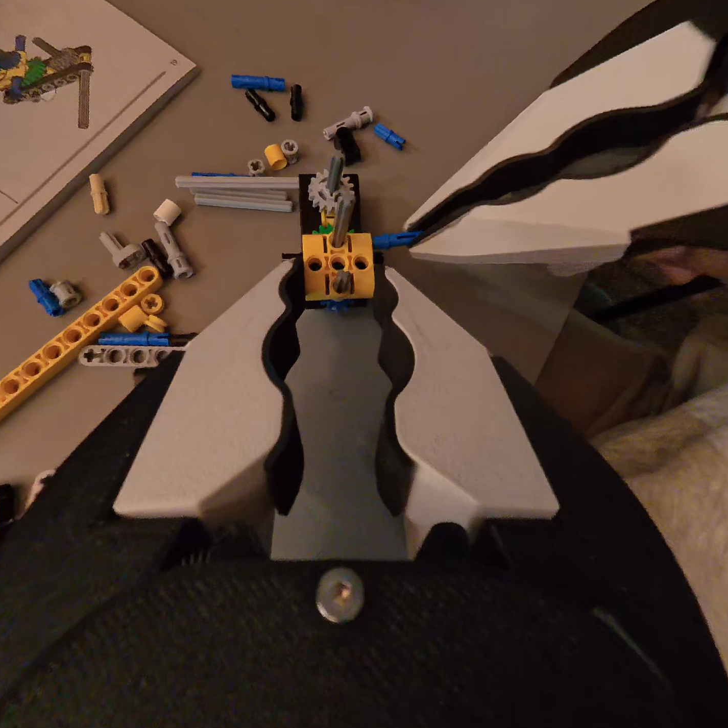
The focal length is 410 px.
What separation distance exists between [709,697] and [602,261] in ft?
0.35

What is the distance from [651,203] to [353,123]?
0.12 m

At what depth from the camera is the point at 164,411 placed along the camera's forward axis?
0.263ft

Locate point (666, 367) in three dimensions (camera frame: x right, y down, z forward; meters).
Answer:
(0.191, -0.002, 0.273)

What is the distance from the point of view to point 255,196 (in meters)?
0.16

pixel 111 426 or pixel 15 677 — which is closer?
pixel 15 677

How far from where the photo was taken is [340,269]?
137 mm

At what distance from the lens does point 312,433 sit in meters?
0.16

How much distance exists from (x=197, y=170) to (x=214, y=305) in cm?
6.0

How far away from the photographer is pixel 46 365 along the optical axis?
0.14 metres

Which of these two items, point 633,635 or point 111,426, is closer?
point 633,635

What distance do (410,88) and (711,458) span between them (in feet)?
0.66

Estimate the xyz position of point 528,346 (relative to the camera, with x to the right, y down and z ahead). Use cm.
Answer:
(7.1, -1.0, 18.2)

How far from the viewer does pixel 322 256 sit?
136 millimetres

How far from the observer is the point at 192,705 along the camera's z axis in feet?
0.15

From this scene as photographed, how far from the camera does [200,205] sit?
0.16m

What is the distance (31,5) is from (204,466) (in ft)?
0.73

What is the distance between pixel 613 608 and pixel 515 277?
5.92 inches

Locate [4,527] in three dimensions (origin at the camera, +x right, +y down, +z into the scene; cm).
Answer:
(-11.5, 5.0, 13.3)

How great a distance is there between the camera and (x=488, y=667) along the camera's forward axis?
50mm
